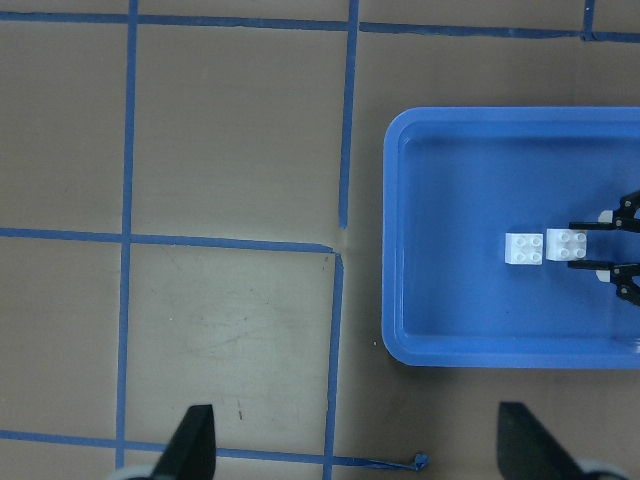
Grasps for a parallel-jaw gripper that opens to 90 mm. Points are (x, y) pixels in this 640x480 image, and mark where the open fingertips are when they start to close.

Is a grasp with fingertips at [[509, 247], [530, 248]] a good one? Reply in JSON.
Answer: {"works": false, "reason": "too_narrow"}

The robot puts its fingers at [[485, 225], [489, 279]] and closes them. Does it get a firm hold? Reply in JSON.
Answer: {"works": false, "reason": "misses"}

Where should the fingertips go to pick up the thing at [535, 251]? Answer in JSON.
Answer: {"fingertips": [[493, 247], [546, 248]]}

